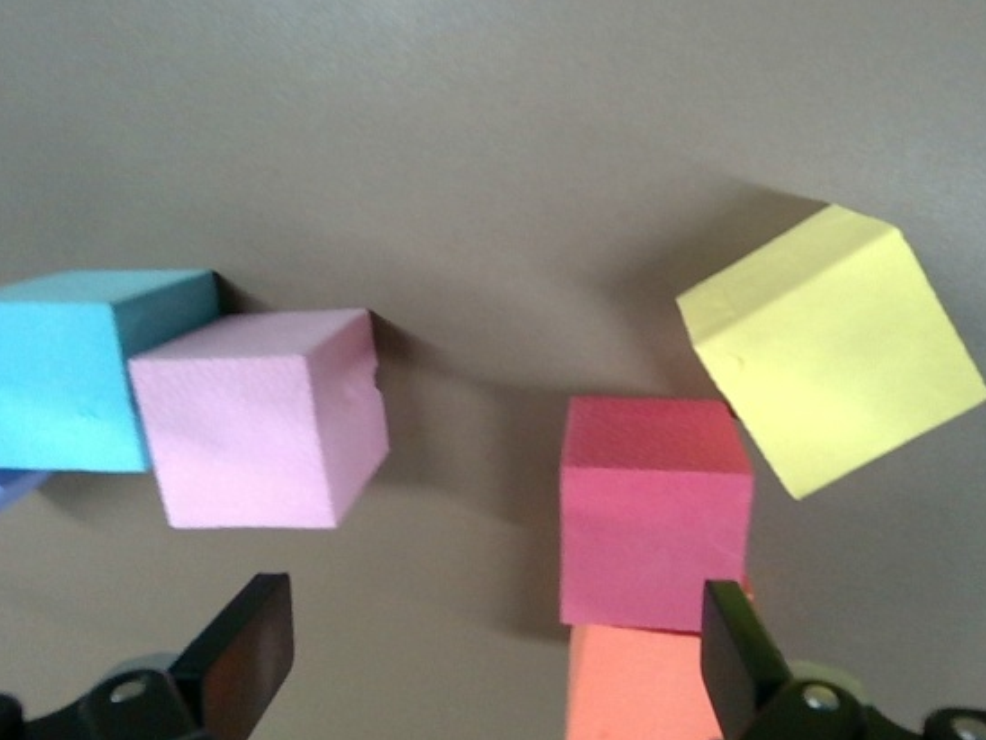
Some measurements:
1. Closer to the TCP: the light blue block at (51, 342) or the pink block at (261, 407)?
the pink block
